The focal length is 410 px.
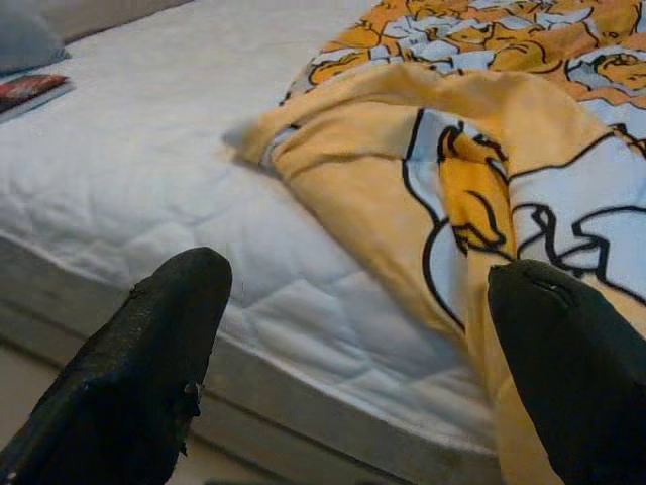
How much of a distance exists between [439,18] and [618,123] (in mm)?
547

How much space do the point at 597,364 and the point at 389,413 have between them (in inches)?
13.96

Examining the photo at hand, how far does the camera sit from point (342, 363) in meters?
0.40

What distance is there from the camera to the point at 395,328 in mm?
366

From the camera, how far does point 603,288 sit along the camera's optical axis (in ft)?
0.84

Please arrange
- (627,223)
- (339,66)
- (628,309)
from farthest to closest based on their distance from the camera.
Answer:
(339,66)
(627,223)
(628,309)

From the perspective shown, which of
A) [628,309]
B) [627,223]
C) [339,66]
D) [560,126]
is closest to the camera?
[628,309]

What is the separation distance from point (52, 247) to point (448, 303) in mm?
526

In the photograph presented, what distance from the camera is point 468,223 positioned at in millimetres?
333

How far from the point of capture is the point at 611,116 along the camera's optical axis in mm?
494

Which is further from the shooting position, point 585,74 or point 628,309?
point 585,74

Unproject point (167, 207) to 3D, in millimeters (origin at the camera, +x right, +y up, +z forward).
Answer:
(-193, 43, 495)

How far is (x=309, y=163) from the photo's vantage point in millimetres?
420

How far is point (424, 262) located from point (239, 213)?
0.22 meters

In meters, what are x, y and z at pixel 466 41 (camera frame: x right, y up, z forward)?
(0.254, 0.366, 0.745)

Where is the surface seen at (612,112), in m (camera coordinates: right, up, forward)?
(0.348, 0.159, 0.501)

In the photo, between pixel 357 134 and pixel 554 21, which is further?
pixel 554 21

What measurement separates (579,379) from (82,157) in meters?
0.67

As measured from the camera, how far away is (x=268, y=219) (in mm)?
444

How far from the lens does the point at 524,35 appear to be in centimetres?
74.7

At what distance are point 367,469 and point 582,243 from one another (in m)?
0.40

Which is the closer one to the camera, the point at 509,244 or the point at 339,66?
the point at 509,244

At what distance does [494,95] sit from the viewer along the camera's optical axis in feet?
1.50
